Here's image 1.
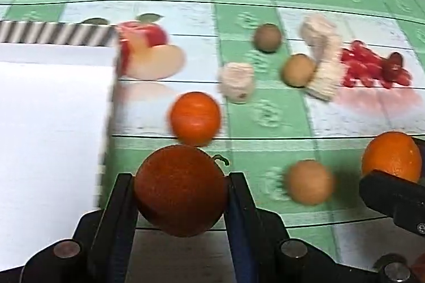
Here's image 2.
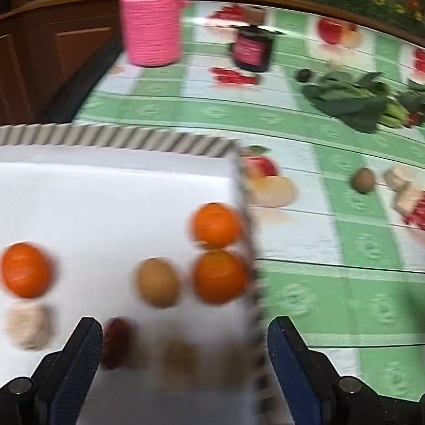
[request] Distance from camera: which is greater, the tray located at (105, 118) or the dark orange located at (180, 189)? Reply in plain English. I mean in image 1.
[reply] Measured from the camera, the farther of the tray located at (105, 118) and the dark orange located at (180, 189) is the tray.
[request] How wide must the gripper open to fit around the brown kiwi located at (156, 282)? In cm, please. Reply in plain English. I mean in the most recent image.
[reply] Width-wise, the brown kiwi located at (156, 282) comes in at 2.4 cm.
